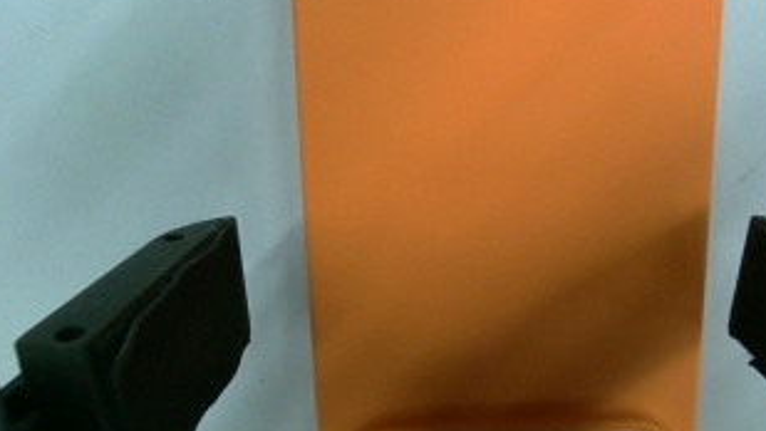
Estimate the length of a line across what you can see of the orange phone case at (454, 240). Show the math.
Actual span ~ 6.9 cm
Edge pixels: (308, 240), (705, 240)
Span in the image = 705 - 308 = 397 px
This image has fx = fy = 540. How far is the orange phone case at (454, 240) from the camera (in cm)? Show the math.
Depth = focal length * actual span / span in the image = 540 * 6.9 / 397 = 9.4 cm
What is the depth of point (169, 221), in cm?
10.9
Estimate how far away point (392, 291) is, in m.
0.100
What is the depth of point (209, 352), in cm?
7.9
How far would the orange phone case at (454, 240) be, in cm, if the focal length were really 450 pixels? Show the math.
Depth = focal length * actual span / span in the image = 450 * 6.9 / 397 = 7.8 cm
